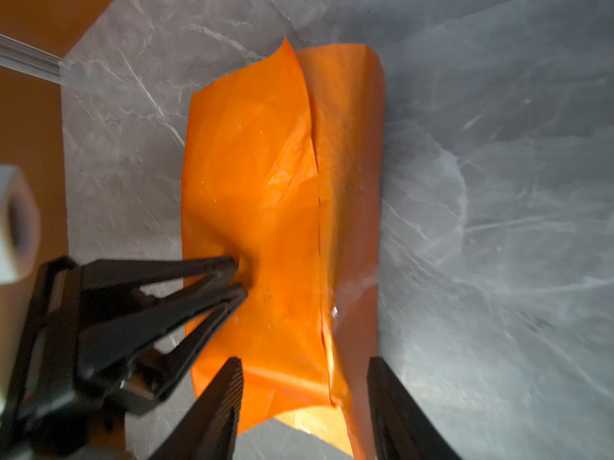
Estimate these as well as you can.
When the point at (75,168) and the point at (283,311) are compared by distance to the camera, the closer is the point at (283,311).
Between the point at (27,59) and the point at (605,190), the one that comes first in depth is the point at (605,190).
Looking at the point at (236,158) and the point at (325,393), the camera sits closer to the point at (325,393).
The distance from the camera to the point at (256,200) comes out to 164 mm.
